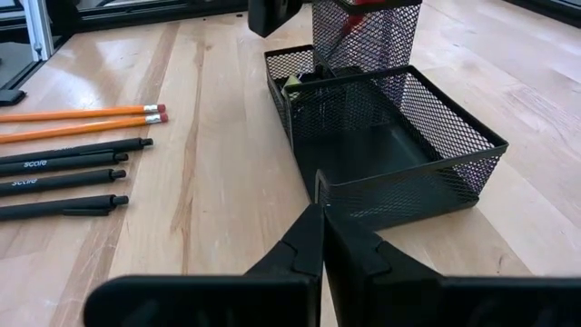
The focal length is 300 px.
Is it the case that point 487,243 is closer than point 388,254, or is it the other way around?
point 388,254

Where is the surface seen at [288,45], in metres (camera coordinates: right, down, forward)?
(-0.006, -0.164, 0.404)

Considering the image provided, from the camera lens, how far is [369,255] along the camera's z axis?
0.065m

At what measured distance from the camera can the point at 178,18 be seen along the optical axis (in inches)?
20.39

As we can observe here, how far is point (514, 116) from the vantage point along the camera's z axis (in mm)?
257

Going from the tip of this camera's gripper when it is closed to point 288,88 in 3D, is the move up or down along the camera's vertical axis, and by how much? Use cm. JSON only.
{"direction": "up", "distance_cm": 7.5}

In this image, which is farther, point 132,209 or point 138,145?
point 138,145

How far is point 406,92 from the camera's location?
0.781 ft

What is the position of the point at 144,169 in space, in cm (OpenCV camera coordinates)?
(-12.1, 0.4, 23.9)

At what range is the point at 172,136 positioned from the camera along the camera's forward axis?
0.268m

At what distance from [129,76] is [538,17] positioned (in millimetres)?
570

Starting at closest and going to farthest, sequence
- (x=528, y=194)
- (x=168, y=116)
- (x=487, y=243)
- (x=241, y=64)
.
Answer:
(x=487, y=243)
(x=528, y=194)
(x=168, y=116)
(x=241, y=64)

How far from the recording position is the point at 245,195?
211 millimetres

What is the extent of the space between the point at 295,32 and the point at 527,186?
1.168ft

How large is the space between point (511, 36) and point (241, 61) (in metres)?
0.352

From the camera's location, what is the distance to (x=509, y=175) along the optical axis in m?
0.208

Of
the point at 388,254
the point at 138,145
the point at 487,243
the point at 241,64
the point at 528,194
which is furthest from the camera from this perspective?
the point at 241,64

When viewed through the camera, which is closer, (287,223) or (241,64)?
(287,223)

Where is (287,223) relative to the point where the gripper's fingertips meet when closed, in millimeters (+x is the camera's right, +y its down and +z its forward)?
(-14, 20, 82)

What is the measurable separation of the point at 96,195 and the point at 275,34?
33.1 cm

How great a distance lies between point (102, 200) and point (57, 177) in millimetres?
57

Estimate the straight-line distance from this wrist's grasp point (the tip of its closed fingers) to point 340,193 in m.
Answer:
0.054

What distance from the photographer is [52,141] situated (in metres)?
0.276

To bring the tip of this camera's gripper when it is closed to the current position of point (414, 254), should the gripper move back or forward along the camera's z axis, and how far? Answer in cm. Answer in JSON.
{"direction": "forward", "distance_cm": 6.1}

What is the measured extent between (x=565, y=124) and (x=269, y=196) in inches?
10.07

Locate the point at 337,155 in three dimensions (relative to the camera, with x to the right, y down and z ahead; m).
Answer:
(0.036, -0.007, 0.234)

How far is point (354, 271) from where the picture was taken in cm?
6.3
